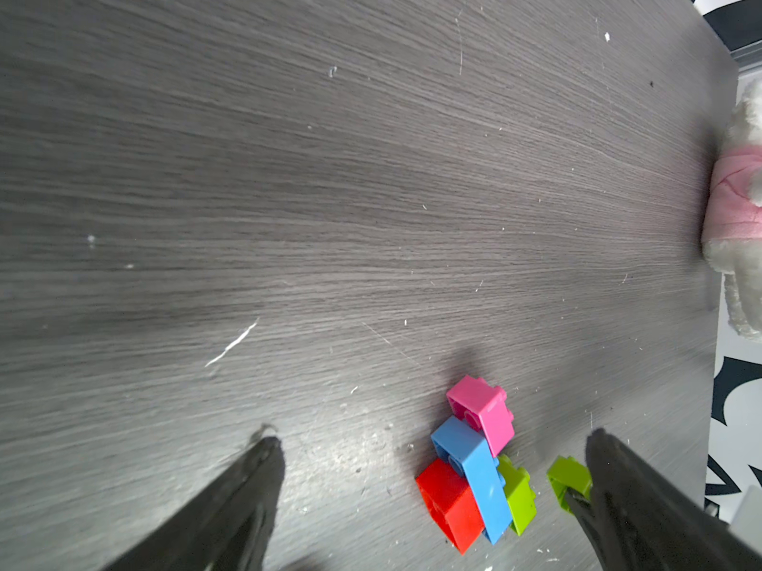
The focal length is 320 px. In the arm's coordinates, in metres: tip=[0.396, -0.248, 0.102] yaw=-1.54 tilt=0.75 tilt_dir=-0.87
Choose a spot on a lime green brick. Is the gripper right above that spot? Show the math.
Lime green brick: pixel (520, 496)
Going straight down, the gripper lands at: (334, 379)
Error right in the picture ~ 0.103 m
Error up in the picture ~ -0.080 m
Picture right, in the arm's axes = (cos(yaw), sin(yaw)) = (cos(-1.54), sin(-1.54)) = (0.031, -1.000)
Picture up, in the arm's axes = (-sin(yaw), cos(yaw)) = (1.000, 0.031)
Move = error right * picture right + error up * picture up = 0.103 * (0.031, -1.000) + (-0.080) * (1.000, 0.031) = (-0.077, -0.105) m
New position = tip + move = (0.396, -0.248) + (-0.077, -0.105) = (0.319, -0.353) m
Length of the move = sqrt((-0.077)**2 + (-0.105)**2) = 0.130 m
Lined up (within 0.02 m)? 0.130 >= 0.02, so no
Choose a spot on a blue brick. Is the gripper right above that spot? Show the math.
Blue brick: pixel (463, 448)
Going straight down, the gripper lands at: (334, 379)
Error right in the picture ~ 0.064 m
Error up in the picture ~ -0.042 m
Picture right, in the arm's axes = (cos(yaw), sin(yaw)) = (cos(-1.54), sin(-1.54)) = (0.031, -1.000)
Picture up, in the arm's axes = (-sin(yaw), cos(yaw)) = (1.000, 0.031)
Move = error right * picture right + error up * picture up = 0.064 * (0.031, -1.000) + (-0.042) * (1.000, 0.031) = (-0.040, -0.065) m
New position = tip + move = (0.396, -0.248) + (-0.040, -0.065) = (0.356, -0.313) m
Length of the move = sqrt((-0.040)**2 + (-0.065)**2) = 0.076 m
Lined up (within 0.02 m)? 0.076 >= 0.02, so no
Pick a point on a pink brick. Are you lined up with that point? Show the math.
Pink brick: pixel (476, 399)
Going straight down, the gripper lands at: (334, 379)
Error right in the picture ~ 0.076 m
Error up in the picture ~ -0.020 m
Picture right, in the arm's axes = (cos(yaw), sin(yaw)) = (cos(-1.54), sin(-1.54)) = (0.031, -1.000)
Picture up, in the arm's axes = (-sin(yaw), cos(yaw)) = (1.000, 0.031)
Move = error right * picture right + error up * picture up = 0.076 * (0.031, -1.000) + (-0.020) * (1.000, 0.031) = (-0.018, -0.077) m
New position = tip + move = (0.396, -0.248) + (-0.018, -0.077) = (0.378, -0.325) m
Length of the move = sqrt((-0.018)**2 + (-0.077)**2) = 0.079 m
Lined up (within 0.02 m)? 0.079 >= 0.02, so no
